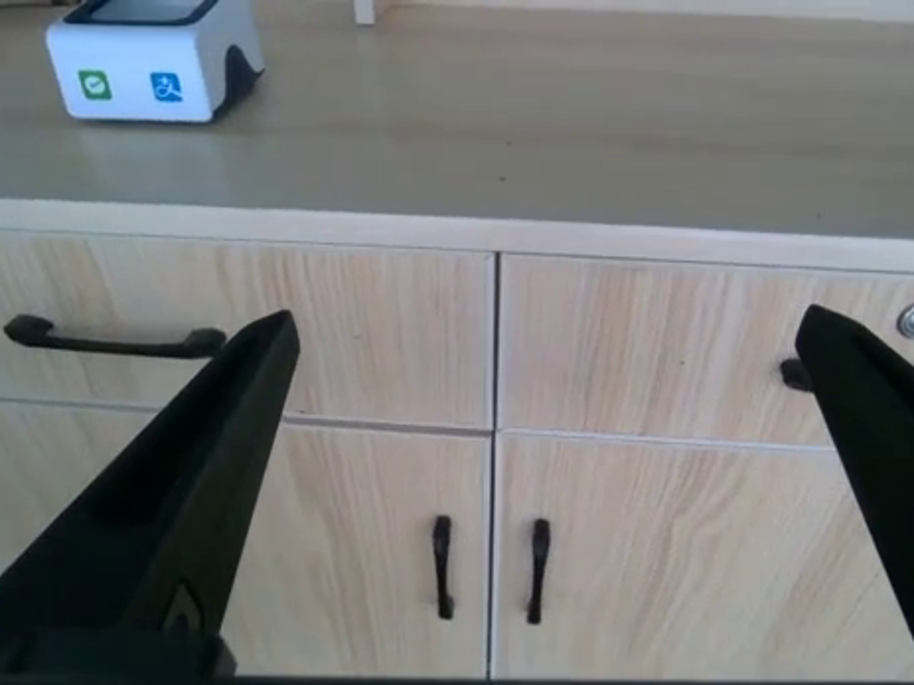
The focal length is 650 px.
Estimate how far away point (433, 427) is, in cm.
38.6
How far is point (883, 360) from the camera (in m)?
0.10
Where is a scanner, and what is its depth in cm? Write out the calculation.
Pixel: (152, 58)
Endpoints: (52, 62), (263, 62)
Span in the image = 263 − 52 = 211 px
Actual span ≈ 11.7 cm
Distance from the camera = focal length × actual span ÷ span in the image = 650 × 11.7 ÷ 211 = 36.0 cm
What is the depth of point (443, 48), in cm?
47.3
